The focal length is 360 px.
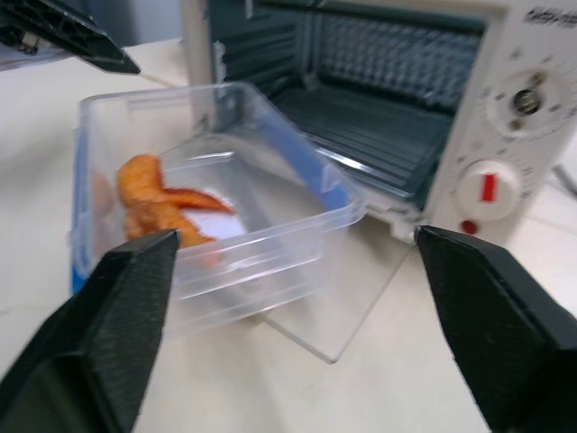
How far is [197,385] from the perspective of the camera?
0.211 m

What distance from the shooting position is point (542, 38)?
18.8cm

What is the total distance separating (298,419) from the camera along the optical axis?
0.193 metres

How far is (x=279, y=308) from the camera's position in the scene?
251 millimetres

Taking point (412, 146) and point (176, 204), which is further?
point (412, 146)

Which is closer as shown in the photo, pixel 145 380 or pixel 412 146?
pixel 145 380

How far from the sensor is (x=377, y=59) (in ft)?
1.442

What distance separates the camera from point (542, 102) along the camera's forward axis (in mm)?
201

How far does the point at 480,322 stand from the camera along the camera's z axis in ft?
0.232

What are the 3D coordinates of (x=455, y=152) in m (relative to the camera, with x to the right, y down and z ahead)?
(0.119, -0.043, 0.245)

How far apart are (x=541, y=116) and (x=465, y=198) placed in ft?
0.222

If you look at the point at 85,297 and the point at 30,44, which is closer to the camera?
the point at 85,297

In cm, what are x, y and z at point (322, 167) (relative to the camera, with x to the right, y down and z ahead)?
(2.5, -3.1, 23.0)

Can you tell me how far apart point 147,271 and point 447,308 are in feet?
0.229

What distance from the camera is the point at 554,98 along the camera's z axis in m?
0.197

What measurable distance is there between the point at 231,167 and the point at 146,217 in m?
0.135

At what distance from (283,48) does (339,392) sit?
390 millimetres

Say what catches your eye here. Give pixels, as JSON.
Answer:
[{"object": "wire rack", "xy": [361, 126]}]
